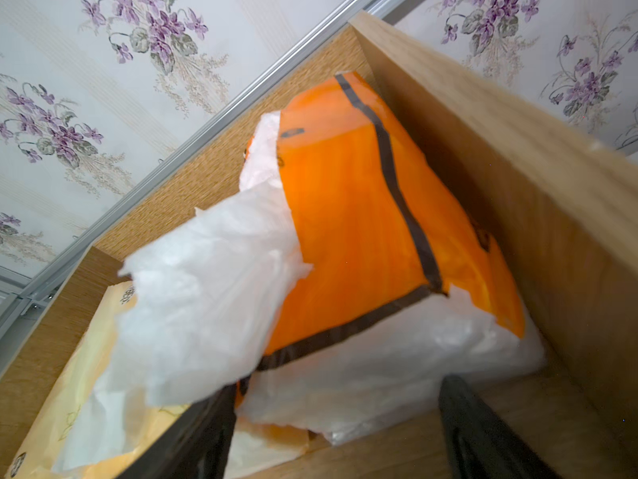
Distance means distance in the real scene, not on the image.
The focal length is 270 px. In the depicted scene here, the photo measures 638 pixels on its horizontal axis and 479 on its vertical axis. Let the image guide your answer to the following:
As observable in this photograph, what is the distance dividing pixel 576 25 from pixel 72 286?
0.63 metres

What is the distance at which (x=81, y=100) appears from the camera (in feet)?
1.21

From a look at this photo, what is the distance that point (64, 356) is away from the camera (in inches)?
8.74

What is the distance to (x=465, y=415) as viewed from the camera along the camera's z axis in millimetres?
78

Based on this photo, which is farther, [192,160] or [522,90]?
[522,90]

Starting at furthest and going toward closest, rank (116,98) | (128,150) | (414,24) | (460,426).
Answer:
(128,150), (116,98), (414,24), (460,426)

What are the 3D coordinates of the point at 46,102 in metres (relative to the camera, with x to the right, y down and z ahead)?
(-0.354, -0.166, 0.368)

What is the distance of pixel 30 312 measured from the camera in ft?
1.79

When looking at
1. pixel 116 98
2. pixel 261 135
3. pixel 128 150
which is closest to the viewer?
pixel 261 135

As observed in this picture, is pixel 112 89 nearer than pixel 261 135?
No

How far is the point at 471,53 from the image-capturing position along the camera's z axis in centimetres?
34.6

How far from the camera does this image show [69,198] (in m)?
0.45

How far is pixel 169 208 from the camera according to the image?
0.851ft

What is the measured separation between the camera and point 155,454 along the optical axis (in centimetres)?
6.5

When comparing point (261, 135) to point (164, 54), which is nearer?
point (261, 135)

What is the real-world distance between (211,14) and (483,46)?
34.1cm

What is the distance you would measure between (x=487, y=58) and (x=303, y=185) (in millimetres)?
396

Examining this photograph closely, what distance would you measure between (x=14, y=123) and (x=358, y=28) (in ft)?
1.59

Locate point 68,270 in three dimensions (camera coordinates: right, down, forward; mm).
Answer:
(-458, 54, 515)

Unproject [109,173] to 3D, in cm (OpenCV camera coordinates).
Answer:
(-32.1, -9.5, 43.0)

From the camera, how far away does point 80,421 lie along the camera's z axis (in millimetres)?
131

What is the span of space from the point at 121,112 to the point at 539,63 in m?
0.58
